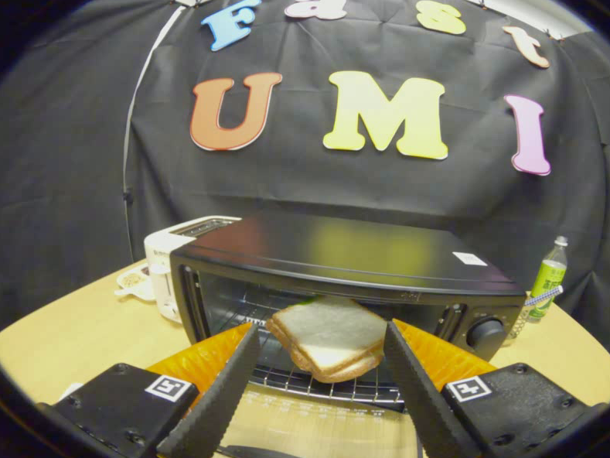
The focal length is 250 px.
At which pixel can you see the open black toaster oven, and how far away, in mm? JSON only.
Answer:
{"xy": [349, 258], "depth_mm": 217}

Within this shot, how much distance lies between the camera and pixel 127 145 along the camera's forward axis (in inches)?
28.93

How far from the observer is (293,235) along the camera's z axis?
0.279 meters

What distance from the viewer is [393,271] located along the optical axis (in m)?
0.188

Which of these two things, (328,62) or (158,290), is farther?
(328,62)

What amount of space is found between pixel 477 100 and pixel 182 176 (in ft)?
3.173

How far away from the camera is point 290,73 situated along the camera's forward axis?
2.128 ft

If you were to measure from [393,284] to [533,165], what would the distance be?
74.7 centimetres

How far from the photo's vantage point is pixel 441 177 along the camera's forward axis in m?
0.590

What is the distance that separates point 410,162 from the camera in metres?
0.608

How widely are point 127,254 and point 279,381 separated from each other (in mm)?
886

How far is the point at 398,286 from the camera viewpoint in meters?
0.166

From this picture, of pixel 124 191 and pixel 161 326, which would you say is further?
pixel 124 191

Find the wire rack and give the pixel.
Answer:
(326,390)

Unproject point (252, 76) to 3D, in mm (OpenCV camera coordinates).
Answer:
(-181, -564, 665)

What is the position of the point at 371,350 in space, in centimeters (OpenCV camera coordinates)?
(5.8, 12.4, 19.7)

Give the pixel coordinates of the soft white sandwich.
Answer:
[330, 337]

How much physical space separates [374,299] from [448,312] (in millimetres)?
63

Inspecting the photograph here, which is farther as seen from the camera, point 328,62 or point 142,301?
point 328,62

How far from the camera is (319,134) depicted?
0.649 m
